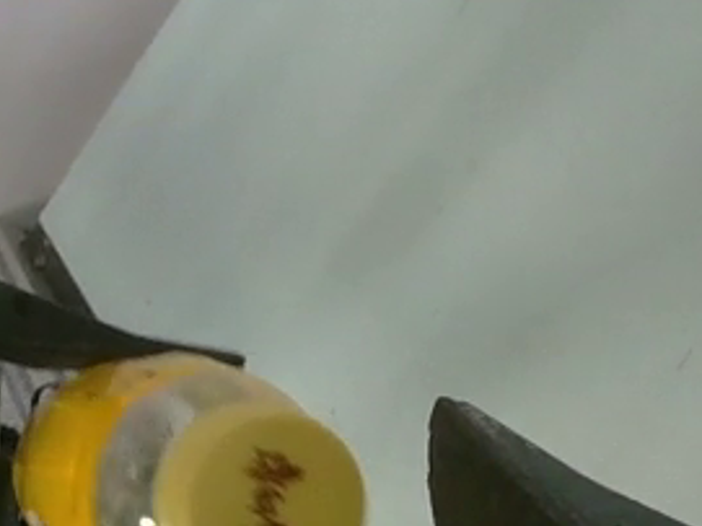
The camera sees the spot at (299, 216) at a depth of 0.610 metres.
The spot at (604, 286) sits 0.475 metres from the camera.
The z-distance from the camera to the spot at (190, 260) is 0.661 metres.
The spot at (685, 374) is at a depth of 0.440 metres.
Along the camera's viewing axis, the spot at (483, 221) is 0.526 metres out.
